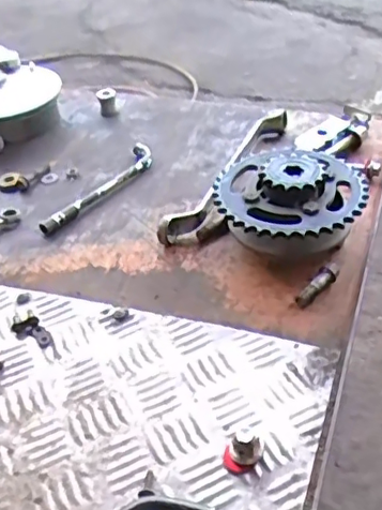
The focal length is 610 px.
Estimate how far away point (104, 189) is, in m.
0.659
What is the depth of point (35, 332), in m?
0.503
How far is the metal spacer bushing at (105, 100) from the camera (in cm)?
80.7
